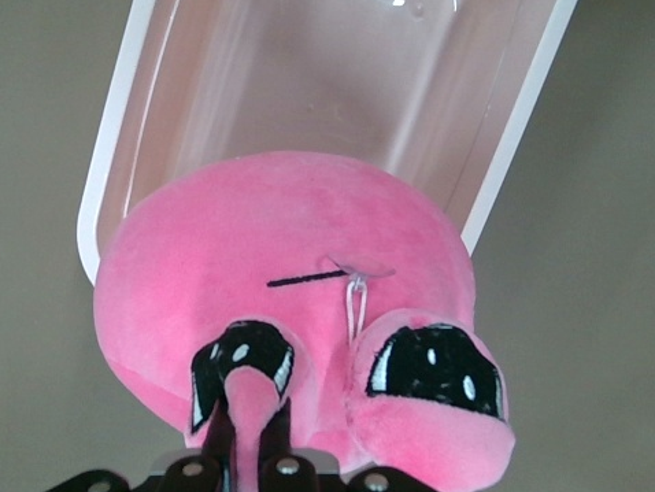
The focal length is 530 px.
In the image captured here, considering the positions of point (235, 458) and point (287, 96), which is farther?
point (287, 96)

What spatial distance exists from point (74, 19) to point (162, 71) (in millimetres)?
114

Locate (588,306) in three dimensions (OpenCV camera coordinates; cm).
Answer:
(23.8, 5.5, 50.3)

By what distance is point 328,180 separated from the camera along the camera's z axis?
224mm

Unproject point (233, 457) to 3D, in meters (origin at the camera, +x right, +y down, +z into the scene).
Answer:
(-0.024, 0.053, 0.134)

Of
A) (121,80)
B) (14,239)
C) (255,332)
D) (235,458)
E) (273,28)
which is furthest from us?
(14,239)

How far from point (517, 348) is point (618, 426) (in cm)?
13.5

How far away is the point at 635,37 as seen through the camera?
0.451 metres

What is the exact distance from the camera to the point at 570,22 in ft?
1.457

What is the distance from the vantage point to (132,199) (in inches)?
14.21

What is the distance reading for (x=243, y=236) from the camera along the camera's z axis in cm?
20.7

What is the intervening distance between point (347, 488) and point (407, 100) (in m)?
0.370

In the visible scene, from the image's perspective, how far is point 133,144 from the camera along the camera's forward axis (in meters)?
0.335

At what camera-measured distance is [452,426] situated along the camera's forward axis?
0.550 feet

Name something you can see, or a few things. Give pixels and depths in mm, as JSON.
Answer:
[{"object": "toy", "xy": [299, 270], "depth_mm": 200}, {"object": "box", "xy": [121, 162], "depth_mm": 310}]

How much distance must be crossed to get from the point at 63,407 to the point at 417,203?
420 mm

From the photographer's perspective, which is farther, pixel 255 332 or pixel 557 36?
pixel 557 36

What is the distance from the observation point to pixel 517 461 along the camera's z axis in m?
0.537
